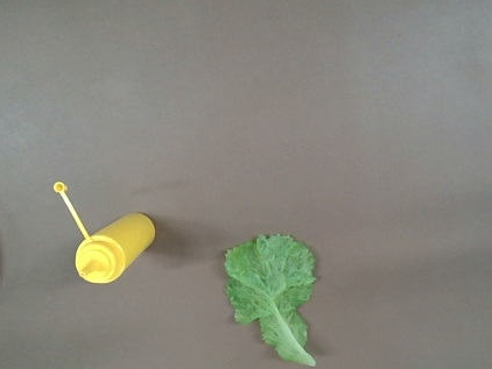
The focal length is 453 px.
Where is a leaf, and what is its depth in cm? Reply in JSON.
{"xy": [274, 283], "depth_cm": 55.1}
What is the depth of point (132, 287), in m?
0.576
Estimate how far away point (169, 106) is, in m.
0.536
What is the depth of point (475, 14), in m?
0.516
